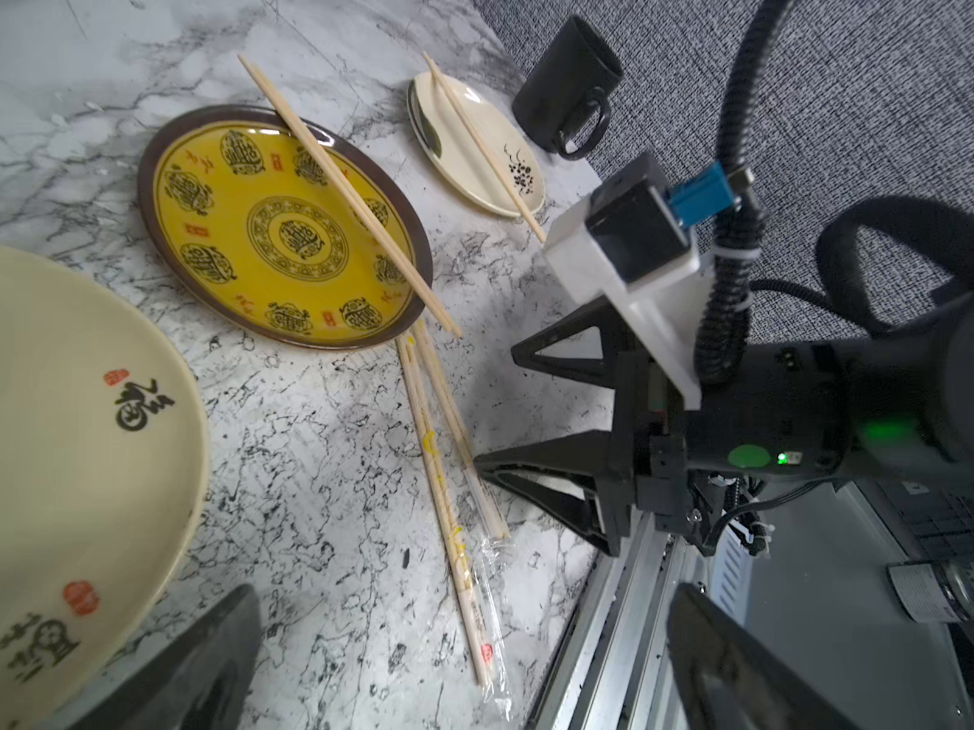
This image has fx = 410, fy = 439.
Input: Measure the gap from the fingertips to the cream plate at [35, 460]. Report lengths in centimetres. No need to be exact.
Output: 14
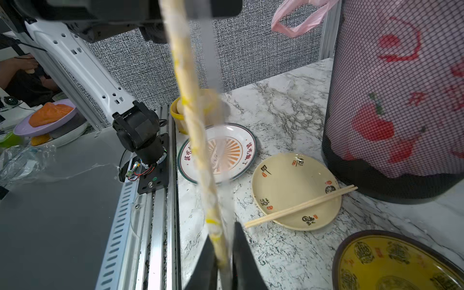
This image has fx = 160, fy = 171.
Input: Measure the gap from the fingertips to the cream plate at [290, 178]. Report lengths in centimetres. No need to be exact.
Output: 28
